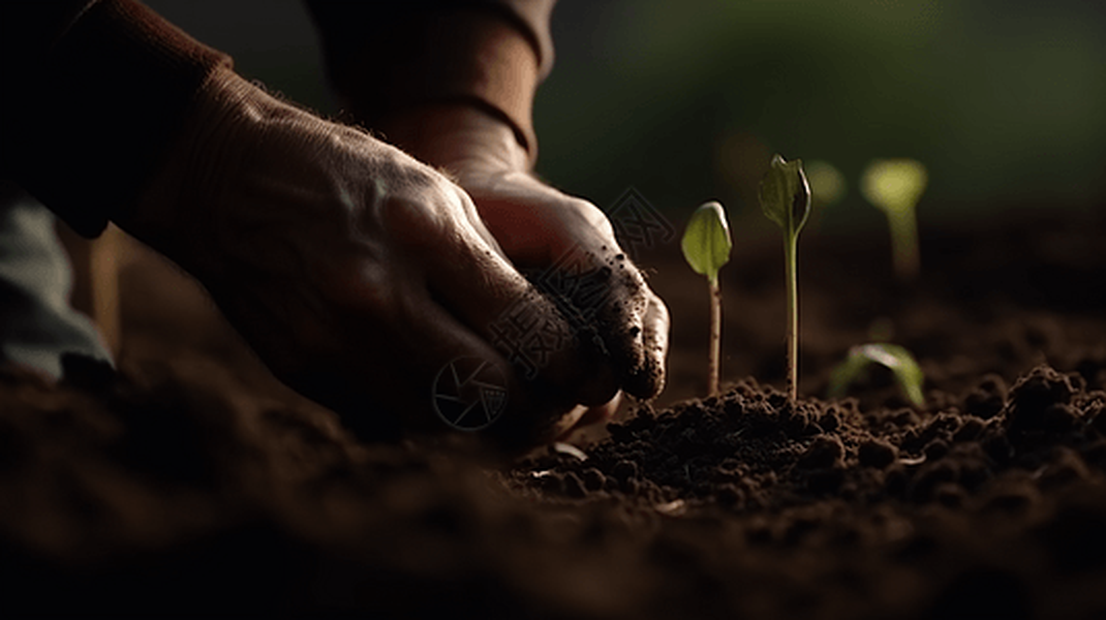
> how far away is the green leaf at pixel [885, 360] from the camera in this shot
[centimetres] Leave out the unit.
52.5
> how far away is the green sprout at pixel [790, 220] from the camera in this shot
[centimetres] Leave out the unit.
47.1
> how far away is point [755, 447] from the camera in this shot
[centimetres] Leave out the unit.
44.6
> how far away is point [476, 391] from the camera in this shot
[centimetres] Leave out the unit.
42.5
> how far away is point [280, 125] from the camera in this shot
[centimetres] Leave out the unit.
44.1
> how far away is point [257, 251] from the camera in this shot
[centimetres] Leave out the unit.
43.8
